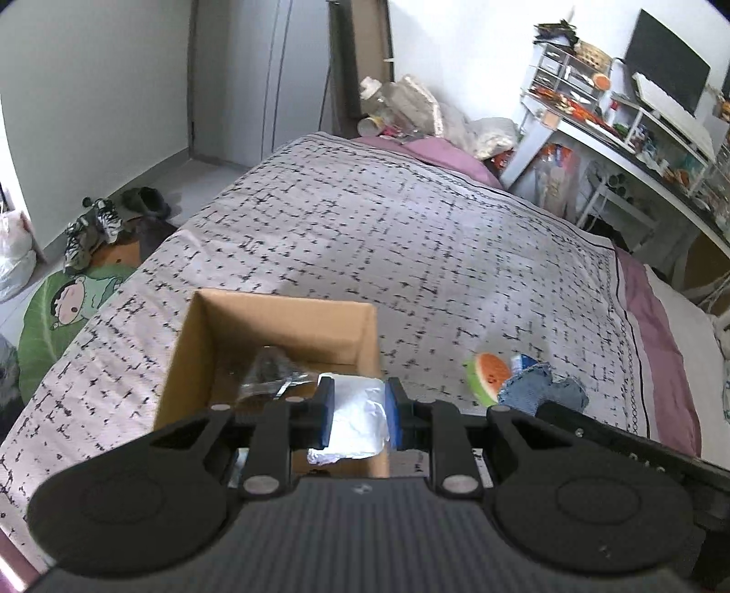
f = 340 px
Q: Between the cardboard box at (x=273, y=319) and point (x=274, y=275), which is further from where the shot was taken?
A: point (x=274, y=275)
Q: Is the camera closer to point (x=518, y=168) than to the white crumpled wad at (x=358, y=421)? (Y/N)
A: N.
Q: I wonder if point (x=600, y=429) is further away from the camera than point (x=422, y=325). (Y/N)
A: N.
Q: Is point (x=278, y=28) farther from the camera than point (x=114, y=528), or is it the other way around?
A: point (x=278, y=28)
